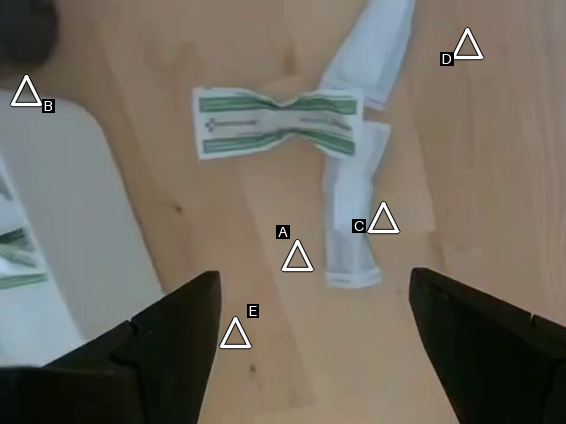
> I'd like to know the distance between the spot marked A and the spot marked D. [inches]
About 5 in.
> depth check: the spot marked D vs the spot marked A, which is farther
The spot marked A, it's more distant.
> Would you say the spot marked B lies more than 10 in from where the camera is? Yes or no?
no
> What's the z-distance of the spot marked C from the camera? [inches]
Looks like 8 in.
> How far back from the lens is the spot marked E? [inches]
9 in from the camera.
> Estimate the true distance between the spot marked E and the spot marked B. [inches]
Close to 7 in.
